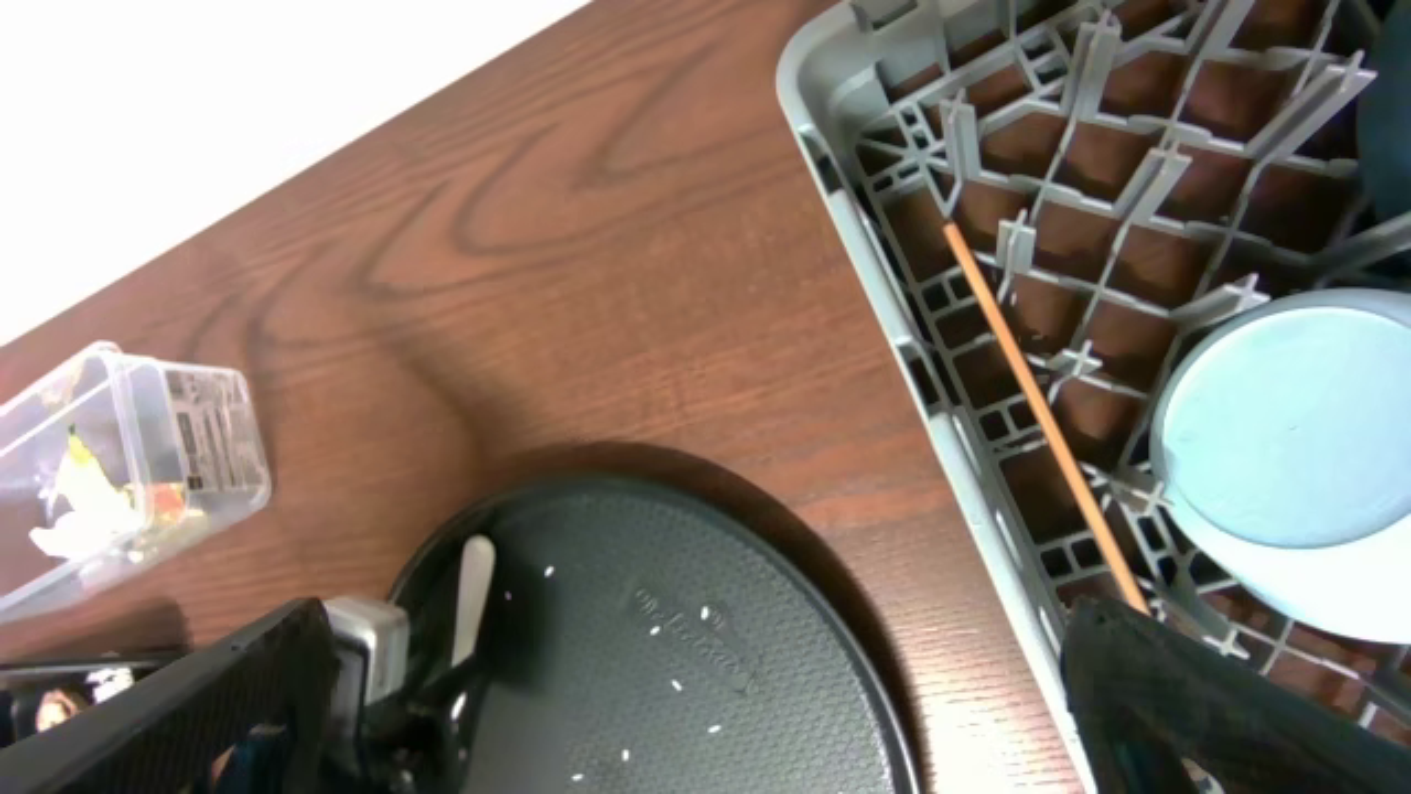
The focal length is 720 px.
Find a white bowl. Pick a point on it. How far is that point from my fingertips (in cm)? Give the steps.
Where the fingertips would meet: pixel (697, 656), depth ≈ 9.5 cm
White bowl: pixel (1282, 426), depth ≈ 22.9 cm
Ahead = object depth - fingertip depth = 22.9 - 9.5 = 13.4 cm
Right of the fingertips ≈ 18.9 cm
Down from the fingertips ≈ -2.4 cm
Straight-line distance = sqrt(ahead^2 + right^2 + down^2) = sqrt(13.4^2 + 18.9^2 + (-2.4)^2) = 23.3 cm
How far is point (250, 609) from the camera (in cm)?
54.3
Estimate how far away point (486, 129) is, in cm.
47.1
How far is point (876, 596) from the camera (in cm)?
36.7
